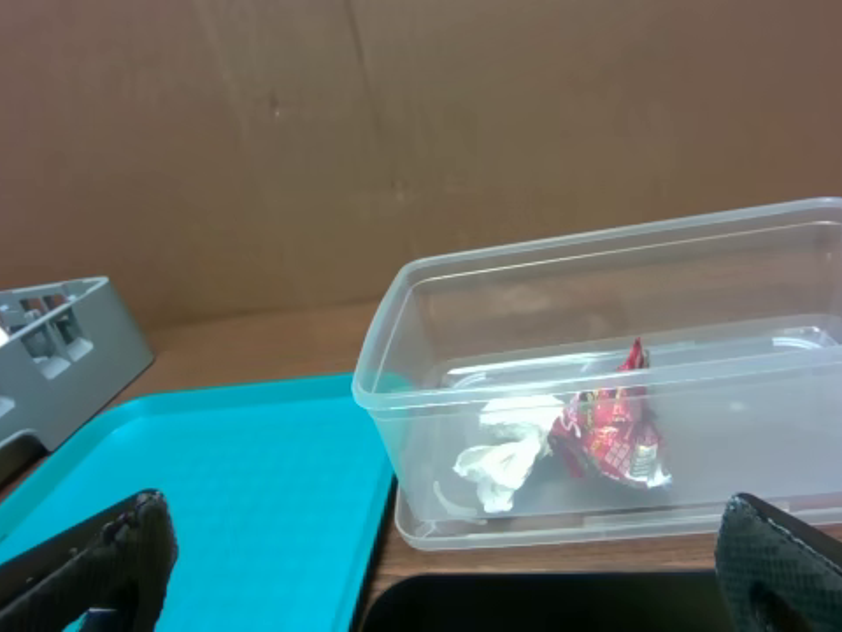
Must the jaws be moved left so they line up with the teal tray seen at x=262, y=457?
yes
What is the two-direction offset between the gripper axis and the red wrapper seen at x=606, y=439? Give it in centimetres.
To center the red wrapper seen at x=606, y=439 on the tool axis, the gripper moves 8.0 centimetres right and 10.2 centimetres down.
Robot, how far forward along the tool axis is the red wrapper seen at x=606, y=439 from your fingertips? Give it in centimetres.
Around 15.9 centimetres forward.
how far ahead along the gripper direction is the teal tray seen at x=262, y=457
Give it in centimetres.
I'd say 27.3 centimetres.
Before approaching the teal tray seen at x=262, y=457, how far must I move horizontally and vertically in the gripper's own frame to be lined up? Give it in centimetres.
The sideways and vertical offset from the gripper's axis to the teal tray seen at x=262, y=457 is 13.8 centimetres left and 20.5 centimetres down.
